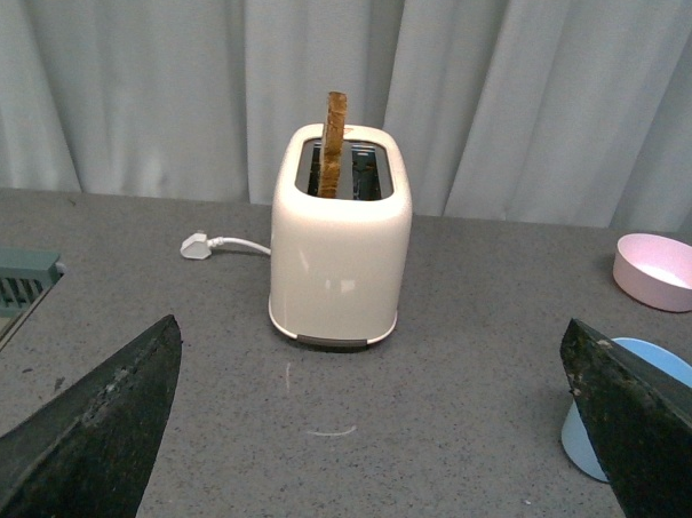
My fingers vs the cup at 660,355: how far apart, left to right?
A. 262 mm to the left
B. 262 mm to the right
B.
The cup at 660,355 — how far ahead of the fingertips along the approach axis?
A. 109 mm
B. 196 mm
C. 34 mm
D. 61 mm
B.
For the tool to point directly at the cup at 660,355, does it move up or down in the camera picture?
A. down
B. up
A.
